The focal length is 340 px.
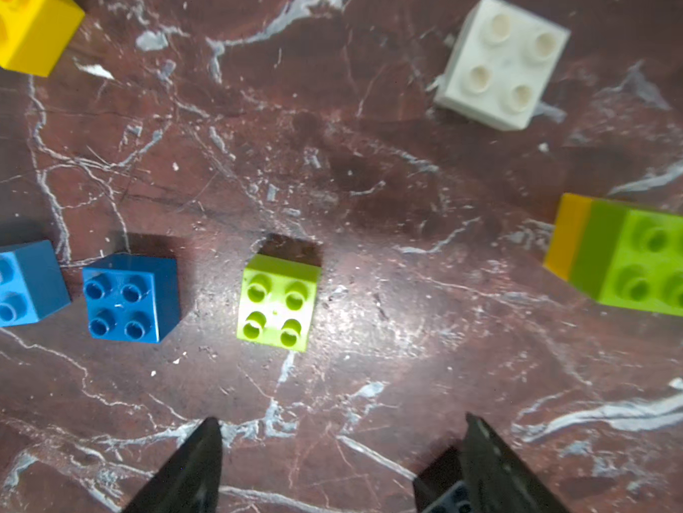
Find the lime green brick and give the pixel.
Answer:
[277,305]

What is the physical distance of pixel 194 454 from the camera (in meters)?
0.080

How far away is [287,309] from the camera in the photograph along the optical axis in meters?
0.144

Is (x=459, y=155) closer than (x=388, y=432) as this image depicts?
Yes

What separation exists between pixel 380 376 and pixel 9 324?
0.175m

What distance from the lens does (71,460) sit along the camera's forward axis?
203 mm

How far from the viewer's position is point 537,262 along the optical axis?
6.11 inches

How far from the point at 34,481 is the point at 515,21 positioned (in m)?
0.330

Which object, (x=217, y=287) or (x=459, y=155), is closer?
(x=459, y=155)

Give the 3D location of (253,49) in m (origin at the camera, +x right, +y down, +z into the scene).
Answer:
(-0.036, -0.080, 0.136)

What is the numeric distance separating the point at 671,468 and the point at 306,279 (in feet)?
0.705

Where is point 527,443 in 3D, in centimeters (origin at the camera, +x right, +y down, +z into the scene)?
(9.8, 9.2, 18.3)

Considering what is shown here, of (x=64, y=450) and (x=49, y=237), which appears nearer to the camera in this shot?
(x=49, y=237)

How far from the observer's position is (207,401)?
187mm

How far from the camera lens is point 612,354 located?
6.55 inches

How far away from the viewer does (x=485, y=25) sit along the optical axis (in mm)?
114

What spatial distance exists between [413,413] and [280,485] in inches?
3.46

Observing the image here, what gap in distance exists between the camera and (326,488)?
0.199 meters
